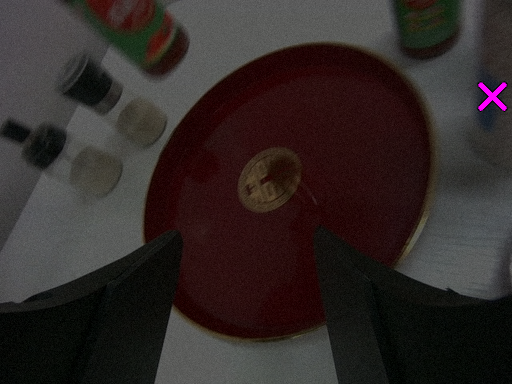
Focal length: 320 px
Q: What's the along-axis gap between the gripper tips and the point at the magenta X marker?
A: 6.7 centimeters more.
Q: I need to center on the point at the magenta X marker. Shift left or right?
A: Confirmed: right.
